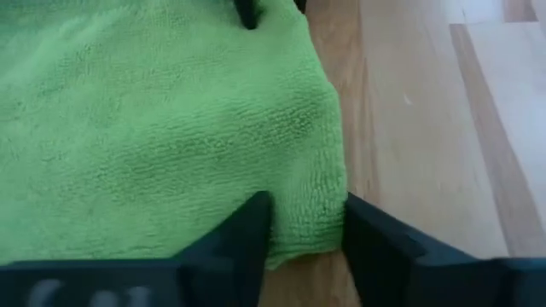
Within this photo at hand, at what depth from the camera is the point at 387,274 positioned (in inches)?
2.61

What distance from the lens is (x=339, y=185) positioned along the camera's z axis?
95mm

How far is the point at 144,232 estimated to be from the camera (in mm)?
104

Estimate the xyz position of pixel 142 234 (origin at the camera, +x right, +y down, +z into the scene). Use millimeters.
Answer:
(-50, 29, 104)

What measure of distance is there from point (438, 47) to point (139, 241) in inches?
6.09

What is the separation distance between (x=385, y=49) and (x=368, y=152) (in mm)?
53

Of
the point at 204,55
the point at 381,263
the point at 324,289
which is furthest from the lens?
the point at 204,55

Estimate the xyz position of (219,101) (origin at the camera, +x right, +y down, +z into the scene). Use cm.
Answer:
(-2.4, -2.4, 12.0)

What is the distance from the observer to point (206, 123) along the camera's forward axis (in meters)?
0.115

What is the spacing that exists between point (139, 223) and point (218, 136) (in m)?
0.045

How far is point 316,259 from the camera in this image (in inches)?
3.93

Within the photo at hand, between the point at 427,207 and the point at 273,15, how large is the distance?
0.360 feet

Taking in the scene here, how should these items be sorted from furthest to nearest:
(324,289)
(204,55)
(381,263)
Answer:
(204,55) > (324,289) > (381,263)

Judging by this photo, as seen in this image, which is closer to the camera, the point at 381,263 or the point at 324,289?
the point at 381,263

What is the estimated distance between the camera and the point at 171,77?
128 mm

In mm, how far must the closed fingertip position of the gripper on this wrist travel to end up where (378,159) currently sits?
37

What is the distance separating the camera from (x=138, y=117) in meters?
0.120

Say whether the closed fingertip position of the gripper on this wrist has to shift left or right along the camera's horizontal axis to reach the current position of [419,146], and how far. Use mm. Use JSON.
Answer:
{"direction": "right", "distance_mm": 49}

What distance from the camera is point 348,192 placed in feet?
0.337

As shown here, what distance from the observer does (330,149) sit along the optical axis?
10.0 centimetres

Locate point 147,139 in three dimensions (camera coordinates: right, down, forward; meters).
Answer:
(-0.053, -0.007, 0.113)

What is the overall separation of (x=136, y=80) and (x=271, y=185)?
8.1 centimetres

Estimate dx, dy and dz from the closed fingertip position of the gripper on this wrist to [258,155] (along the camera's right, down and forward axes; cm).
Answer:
(-1.7, -1.9, 0.1)

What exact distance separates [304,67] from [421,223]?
76mm

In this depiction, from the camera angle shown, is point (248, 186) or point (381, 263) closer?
point (381, 263)

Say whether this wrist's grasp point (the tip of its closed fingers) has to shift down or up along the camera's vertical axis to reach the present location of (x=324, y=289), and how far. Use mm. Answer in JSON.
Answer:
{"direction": "down", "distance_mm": 28}

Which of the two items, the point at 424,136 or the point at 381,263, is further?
the point at 424,136
